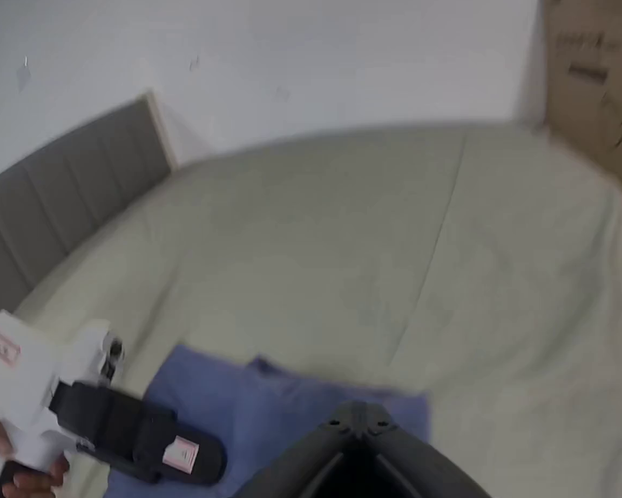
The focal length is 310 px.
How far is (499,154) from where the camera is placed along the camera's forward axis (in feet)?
1.941

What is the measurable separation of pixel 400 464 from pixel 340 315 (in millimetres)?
254

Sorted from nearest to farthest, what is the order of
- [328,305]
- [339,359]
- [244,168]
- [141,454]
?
[141,454] → [339,359] → [328,305] → [244,168]

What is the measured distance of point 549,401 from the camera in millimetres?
170

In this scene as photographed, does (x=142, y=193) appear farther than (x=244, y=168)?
Yes

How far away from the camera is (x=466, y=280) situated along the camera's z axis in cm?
30.4

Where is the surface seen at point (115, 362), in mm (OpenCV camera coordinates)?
(-161, 86, 208)

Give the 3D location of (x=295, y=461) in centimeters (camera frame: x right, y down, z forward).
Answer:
(-0.5, 5.0, 6.2)

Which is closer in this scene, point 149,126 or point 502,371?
point 502,371

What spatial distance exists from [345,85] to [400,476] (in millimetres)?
1099

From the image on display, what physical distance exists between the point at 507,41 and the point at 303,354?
107.1 centimetres

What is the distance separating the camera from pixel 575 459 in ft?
0.410

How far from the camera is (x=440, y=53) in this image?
2.635 feet

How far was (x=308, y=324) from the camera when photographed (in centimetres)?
31.3

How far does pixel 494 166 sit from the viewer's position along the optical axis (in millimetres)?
539

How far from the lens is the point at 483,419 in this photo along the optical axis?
180 mm

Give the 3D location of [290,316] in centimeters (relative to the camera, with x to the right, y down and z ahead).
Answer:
(-2.3, 7.3, 32.9)

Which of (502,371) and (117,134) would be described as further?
(117,134)

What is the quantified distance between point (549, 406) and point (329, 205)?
0.441m

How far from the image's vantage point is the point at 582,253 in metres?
0.283

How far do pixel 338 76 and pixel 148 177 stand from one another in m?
0.825

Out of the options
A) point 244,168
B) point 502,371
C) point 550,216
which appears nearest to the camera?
point 502,371

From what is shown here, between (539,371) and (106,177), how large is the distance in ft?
4.128
